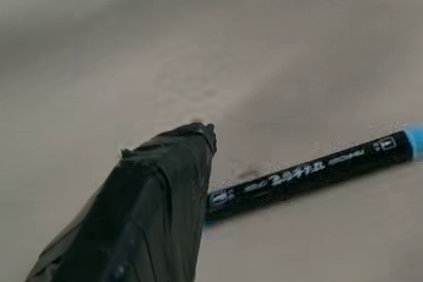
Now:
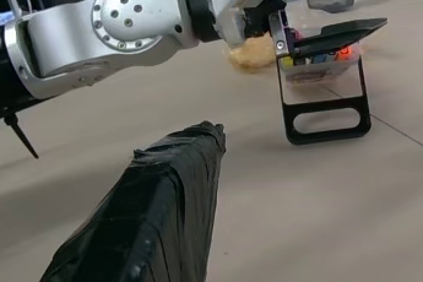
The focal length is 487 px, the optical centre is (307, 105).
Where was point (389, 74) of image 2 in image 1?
out of view
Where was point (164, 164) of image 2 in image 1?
on the gripper
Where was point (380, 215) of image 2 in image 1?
[418, 15]
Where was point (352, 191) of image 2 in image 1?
out of view
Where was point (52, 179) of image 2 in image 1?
out of view
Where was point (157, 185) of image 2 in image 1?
on the gripper
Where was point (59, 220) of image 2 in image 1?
out of view
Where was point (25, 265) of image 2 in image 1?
out of view
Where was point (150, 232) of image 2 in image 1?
on the gripper
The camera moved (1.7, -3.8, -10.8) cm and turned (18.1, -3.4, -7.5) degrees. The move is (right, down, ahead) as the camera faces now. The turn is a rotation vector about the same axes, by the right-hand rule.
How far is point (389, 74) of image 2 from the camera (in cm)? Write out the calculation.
Match in image 1: out of view, so can't triangulate
Depth ≈ 54.2 cm
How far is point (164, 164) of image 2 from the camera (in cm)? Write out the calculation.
Match in image 1: it moves with the camera, so can't triangulate
Depth ≈ 7.5 cm
